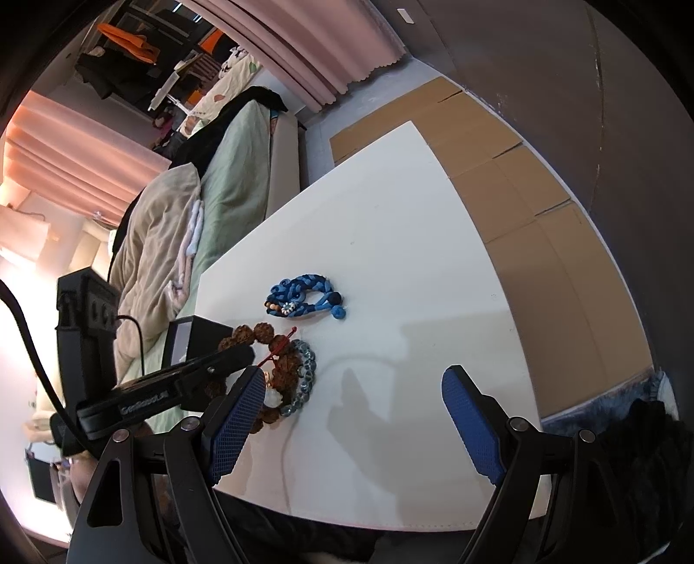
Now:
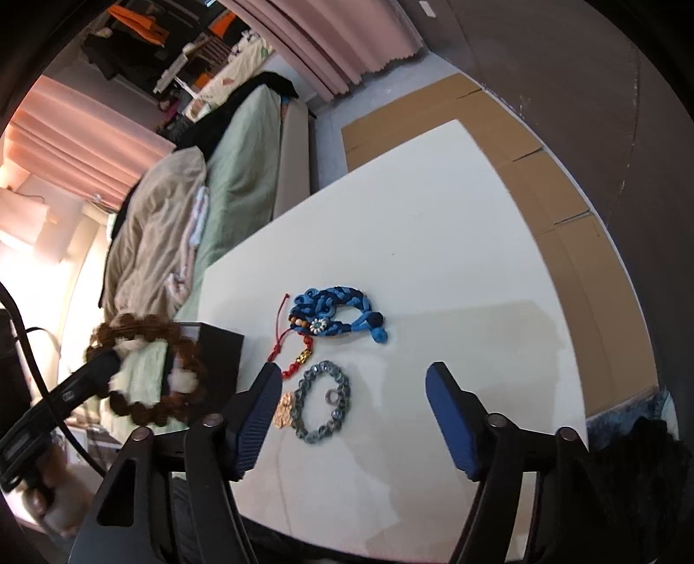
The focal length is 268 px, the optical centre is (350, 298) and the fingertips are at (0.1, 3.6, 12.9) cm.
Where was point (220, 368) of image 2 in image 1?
[211, 357]
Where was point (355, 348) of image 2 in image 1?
[319, 326]
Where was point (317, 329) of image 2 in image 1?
[287, 311]
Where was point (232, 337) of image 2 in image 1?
[223, 329]
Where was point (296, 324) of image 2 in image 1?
[270, 308]
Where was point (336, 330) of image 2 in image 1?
[302, 311]
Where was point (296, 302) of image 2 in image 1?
[272, 291]
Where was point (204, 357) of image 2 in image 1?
[197, 348]
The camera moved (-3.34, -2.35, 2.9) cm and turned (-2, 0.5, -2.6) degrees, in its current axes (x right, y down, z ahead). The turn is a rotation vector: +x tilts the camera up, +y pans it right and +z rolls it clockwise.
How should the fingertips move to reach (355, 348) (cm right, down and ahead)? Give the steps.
Same point in image 1: (319, 326)
Lens distortion: small
Corrected for the turn = (319, 326) rotated by (2, -0.5, 2.6) degrees = (316, 315)
Parallax in x = 316 - 355 = -39 px
Pixels from centre = 316 - 350 = -34 px
Depth = (focal length × move right - pixels from centre × move ahead) / parallax = (268 × (-3.34) - (-34) × 2.9) / (-39) = (-895.12 - (-98.6)) / (-39) = -796.52 / (-39) = 20.4 cm
Right of the camera = (x - centre x) × depth / focal length = (355 - 350) × 20.4 / 268 = 0.4 cm
Down from the camera = (y - centre y) × depth / focal length = (348 - 298) × 20.4 / 268 = 3.8 cm
Offset = (right, down, depth) - fingertips = (0.4, 3.8, 20.4) - (0.1, 3.6, 12.9) = (0.3, 0.2, 7.5) cm
Is that point where the fingertips would close? no
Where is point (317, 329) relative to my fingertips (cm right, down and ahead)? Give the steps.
Same point in image 1: (287, 311)
Lens distortion: small
Corrected for the turn = (287, 311) rotated by (2, -0.5, 2.6) degrees = (284, 299)
Parallax in x = 284 - 317 = -33 px
Pixels from centre = 284 - 350 = -66 px
Depth = (focal length × move right - pixels from centre × move ahead) / parallax = (268 × (-3.34) - (-66) × 2.9) / (-33) = (-895.12 - (-191.4)) / (-33) = -703.72 / (-33) = 21.3 cm
Right of the camera = (x - centre x) × depth / focal length = (317 - 350) × 21.3 / 268 = -2.6 cm
Down from the camera = (y - centre y) × depth / focal length = (329 - 298) × 21.3 / 268 = 2.5 cm
Offset = (right, down, depth) - fingertips = (-2.6, 2.5, 21.3) - (0.1, 3.6, 12.9) = (-2.7, -1.1, 8.4) cm
Is that point where the fingertips would close? no
